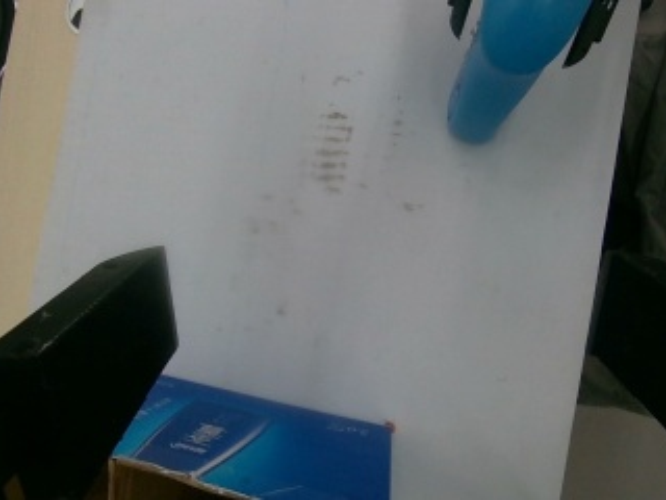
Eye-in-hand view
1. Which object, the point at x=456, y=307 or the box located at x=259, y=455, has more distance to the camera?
point at x=456, y=307
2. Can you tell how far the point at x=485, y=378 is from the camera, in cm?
37.8
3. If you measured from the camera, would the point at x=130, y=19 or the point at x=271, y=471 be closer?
point at x=271, y=471
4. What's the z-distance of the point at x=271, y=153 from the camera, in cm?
40.9
